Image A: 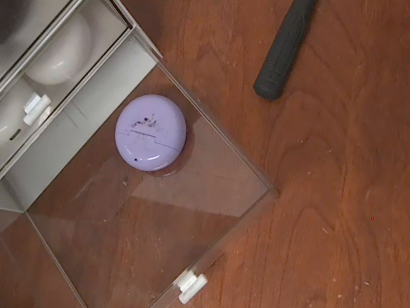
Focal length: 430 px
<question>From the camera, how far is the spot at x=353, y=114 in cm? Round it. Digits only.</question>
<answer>28</answer>
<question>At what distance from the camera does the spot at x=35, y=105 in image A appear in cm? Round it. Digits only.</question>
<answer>26</answer>
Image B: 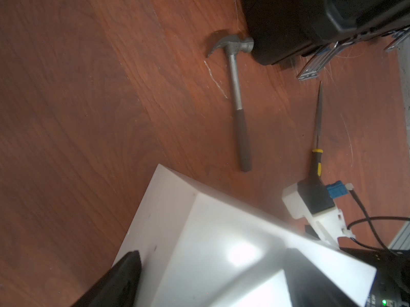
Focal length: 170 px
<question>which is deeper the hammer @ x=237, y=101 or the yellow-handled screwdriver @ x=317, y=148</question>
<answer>yellow-handled screwdriver</answer>
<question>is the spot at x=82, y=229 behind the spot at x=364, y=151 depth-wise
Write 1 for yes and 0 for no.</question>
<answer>0</answer>
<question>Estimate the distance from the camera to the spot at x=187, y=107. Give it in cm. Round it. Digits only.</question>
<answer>22</answer>
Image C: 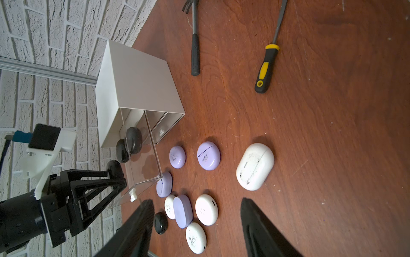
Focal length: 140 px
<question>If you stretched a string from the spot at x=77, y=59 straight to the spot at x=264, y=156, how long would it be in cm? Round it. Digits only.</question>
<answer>84</answer>
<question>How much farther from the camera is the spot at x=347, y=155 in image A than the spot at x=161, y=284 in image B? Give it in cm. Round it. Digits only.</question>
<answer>20</answer>
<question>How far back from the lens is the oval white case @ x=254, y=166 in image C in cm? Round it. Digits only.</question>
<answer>19</answer>
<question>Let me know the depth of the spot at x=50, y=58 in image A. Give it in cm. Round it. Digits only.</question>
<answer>26</answer>
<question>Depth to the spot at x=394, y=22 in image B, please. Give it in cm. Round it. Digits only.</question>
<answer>18</answer>
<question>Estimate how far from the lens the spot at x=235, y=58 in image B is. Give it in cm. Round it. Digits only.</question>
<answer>23</answer>
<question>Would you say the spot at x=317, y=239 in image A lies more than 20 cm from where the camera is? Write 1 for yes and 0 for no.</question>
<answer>1</answer>
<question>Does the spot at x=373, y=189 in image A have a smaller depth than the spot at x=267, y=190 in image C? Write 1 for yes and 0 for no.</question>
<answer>0</answer>
